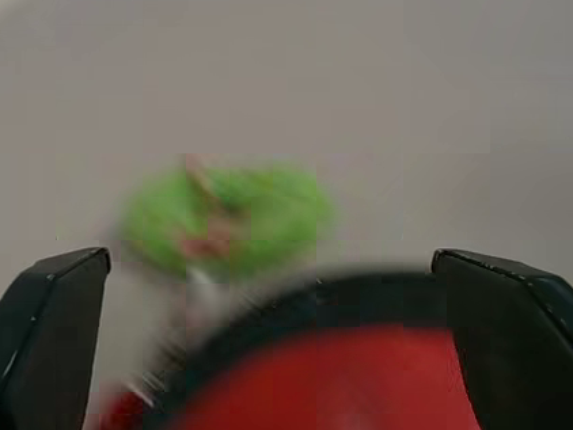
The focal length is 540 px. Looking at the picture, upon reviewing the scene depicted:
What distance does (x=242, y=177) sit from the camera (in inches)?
9.00

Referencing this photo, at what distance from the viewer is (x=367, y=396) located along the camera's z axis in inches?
5.96

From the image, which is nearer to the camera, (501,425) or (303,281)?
(501,425)

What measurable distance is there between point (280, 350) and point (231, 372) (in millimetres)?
16

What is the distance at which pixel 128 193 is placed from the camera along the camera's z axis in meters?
0.231

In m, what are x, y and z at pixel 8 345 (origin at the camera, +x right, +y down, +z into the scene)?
(-0.034, 0.016, 0.061)

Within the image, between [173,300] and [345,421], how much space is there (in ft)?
0.248

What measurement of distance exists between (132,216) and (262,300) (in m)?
0.071

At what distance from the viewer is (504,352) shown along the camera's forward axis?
0.268 ft

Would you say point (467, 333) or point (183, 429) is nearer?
point (467, 333)

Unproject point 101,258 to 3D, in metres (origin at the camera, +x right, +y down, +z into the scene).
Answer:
(-0.034, 0.008, 0.094)

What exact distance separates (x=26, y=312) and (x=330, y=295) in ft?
0.401

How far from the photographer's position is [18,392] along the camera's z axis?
5.8 centimetres

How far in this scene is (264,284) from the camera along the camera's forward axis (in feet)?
0.641

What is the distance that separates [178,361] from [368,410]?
58 millimetres

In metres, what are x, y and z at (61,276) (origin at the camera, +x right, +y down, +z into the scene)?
(-0.033, 0.009, 0.075)

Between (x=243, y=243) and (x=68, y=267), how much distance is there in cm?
12.3

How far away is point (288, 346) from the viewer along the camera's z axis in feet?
0.543

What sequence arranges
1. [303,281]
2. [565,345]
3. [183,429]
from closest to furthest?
[565,345]
[183,429]
[303,281]

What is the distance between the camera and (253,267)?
200mm

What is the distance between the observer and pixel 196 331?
0.586 feet

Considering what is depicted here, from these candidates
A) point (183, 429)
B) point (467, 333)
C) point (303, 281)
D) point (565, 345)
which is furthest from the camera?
point (303, 281)

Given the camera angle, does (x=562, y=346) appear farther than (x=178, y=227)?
No
